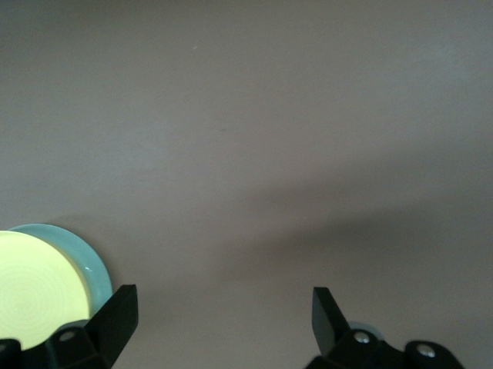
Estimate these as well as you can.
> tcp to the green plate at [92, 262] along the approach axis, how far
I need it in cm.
18.3cm or so.
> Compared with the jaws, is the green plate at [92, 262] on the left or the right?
The answer is left.
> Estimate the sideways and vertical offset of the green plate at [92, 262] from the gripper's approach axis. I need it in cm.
Shift 17.2cm left and 5.3cm down.
